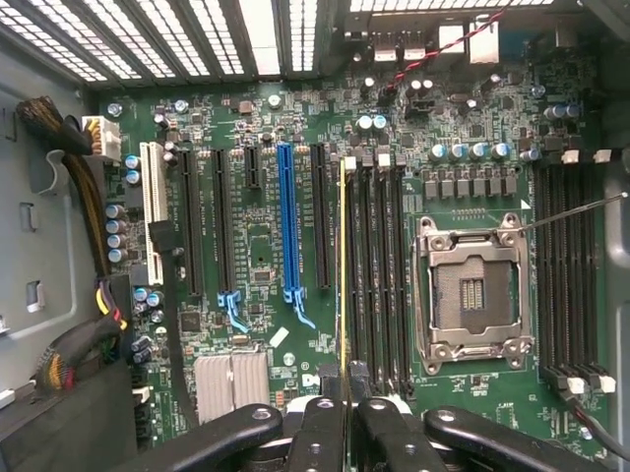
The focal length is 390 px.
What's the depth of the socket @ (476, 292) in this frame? 0.252 metres
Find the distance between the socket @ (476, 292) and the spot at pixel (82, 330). 0.228 metres
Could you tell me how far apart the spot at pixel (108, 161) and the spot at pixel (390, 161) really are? 0.178 metres
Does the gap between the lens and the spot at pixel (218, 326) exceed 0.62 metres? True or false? False
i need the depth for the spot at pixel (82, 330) 0.185 metres
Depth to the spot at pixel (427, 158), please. 0.251 metres
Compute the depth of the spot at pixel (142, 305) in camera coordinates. 0.239 metres
